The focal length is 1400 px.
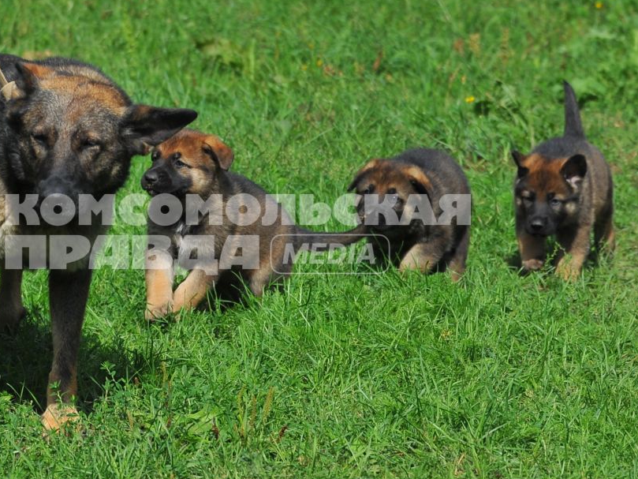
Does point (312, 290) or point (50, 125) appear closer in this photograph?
point (50, 125)

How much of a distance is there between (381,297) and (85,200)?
191 centimetres

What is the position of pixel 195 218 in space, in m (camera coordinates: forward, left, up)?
(6.69, 0.59, 0.10)

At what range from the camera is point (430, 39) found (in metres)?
9.66

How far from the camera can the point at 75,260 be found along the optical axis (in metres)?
5.11

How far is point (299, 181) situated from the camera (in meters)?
7.72

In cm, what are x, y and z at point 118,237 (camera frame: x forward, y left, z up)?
(686, 99, 1)

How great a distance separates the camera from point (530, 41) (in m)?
9.81

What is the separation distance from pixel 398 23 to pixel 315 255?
10.9ft

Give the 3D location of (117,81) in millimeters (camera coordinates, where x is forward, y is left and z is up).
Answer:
(8816, 1274, 1002)

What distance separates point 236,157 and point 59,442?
323 centimetres

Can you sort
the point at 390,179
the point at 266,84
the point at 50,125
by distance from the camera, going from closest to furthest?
the point at 50,125, the point at 390,179, the point at 266,84

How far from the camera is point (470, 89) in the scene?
29.7 ft

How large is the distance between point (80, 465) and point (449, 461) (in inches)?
51.8

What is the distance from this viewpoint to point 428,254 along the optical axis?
714 centimetres

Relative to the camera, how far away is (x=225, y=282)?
267 inches

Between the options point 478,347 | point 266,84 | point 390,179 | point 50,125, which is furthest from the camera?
point 266,84

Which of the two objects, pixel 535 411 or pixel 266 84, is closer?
pixel 535 411

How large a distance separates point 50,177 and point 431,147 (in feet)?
11.8

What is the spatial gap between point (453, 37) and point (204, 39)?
5.72 ft

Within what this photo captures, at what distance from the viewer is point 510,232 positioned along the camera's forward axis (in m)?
7.53

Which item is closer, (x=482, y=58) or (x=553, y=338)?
(x=553, y=338)

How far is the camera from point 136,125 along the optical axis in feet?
16.4
